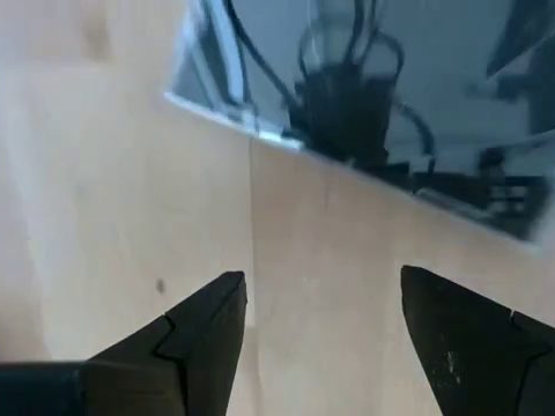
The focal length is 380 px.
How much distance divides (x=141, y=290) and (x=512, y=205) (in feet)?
0.45

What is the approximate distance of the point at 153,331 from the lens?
0.07 meters

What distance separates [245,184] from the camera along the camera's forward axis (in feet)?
0.43

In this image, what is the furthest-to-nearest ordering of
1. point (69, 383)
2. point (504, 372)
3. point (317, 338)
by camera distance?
1. point (317, 338)
2. point (504, 372)
3. point (69, 383)

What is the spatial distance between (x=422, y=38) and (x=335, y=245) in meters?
0.07

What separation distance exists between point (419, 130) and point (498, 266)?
5.5cm

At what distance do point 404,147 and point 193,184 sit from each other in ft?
0.24

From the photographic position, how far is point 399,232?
0.419ft

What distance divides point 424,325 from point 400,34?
86mm

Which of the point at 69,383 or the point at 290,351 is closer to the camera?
the point at 69,383

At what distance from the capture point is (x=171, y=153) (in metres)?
0.13

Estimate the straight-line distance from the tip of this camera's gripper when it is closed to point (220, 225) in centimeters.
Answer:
4.5

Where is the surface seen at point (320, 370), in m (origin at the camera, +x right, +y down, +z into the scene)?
(0.017, 0.063, 0.144)

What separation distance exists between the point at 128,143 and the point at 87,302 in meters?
0.07

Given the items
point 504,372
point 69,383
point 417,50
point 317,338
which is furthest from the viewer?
point 317,338

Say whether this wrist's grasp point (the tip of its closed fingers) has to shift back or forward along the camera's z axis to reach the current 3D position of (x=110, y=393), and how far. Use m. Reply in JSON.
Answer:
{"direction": "back", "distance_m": 0.069}

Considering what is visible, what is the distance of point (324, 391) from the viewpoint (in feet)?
0.48

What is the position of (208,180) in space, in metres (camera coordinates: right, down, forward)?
(-0.024, -0.010, 0.133)

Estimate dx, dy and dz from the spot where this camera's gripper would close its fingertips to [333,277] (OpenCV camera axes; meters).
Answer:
(0.007, 0.005, 0.026)

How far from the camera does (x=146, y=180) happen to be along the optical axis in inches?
5.35

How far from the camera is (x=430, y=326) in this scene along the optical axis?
86mm

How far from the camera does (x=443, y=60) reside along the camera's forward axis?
0.12 metres

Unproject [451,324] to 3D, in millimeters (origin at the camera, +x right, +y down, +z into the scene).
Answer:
(36, 24, 77)

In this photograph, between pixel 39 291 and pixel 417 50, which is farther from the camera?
pixel 39 291

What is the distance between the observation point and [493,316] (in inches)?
2.77

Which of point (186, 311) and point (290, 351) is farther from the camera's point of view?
point (290, 351)

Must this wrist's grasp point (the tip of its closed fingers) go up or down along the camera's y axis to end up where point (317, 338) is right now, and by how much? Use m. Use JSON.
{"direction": "down", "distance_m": 0.029}
